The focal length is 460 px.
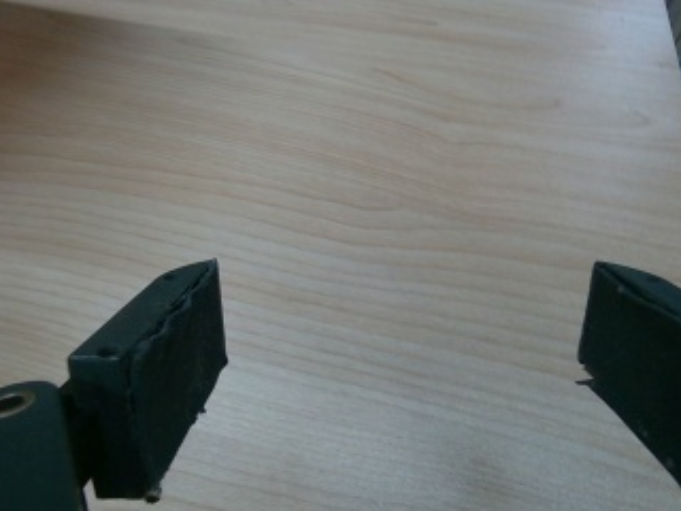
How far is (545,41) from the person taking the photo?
10.22 inches

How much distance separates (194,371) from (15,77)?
0.818 feet

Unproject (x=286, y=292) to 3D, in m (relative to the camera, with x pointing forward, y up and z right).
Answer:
(0.168, -0.013, -0.019)

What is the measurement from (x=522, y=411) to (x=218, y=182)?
0.148 meters

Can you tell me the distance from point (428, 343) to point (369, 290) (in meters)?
0.029

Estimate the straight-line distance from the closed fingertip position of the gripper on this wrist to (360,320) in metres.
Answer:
0.052

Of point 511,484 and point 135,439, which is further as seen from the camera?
point 511,484

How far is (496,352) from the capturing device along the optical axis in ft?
0.501

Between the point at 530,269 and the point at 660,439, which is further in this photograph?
the point at 530,269

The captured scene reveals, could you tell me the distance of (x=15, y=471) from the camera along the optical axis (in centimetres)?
5.2

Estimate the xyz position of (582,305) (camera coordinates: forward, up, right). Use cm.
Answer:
(16.2, -1.8, 8.7)

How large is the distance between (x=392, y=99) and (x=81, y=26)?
0.642ft

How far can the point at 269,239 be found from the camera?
0.182 m

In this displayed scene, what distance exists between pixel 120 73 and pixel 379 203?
16.4 centimetres

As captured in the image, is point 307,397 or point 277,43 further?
point 277,43

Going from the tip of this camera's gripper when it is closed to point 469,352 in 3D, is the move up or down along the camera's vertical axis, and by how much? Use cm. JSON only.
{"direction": "down", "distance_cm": 2.6}

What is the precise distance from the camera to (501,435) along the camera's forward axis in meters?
0.138

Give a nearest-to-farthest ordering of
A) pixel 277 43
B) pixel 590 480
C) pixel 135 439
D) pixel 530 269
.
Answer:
pixel 135 439, pixel 590 480, pixel 530 269, pixel 277 43

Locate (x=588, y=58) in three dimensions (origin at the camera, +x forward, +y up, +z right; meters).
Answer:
(0.250, 0.110, 0.138)

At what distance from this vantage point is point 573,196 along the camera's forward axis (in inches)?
7.53

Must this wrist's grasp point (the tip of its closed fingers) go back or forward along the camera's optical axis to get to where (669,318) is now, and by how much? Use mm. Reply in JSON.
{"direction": "back", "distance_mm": 41}

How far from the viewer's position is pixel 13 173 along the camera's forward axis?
0.681 ft

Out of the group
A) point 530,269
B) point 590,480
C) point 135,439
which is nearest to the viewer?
point 135,439

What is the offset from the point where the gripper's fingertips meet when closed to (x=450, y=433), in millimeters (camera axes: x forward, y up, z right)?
(27, -47, 19)

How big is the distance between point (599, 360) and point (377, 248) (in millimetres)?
100

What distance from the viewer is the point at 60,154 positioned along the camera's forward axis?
0.214 m

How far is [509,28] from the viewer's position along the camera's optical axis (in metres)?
0.268
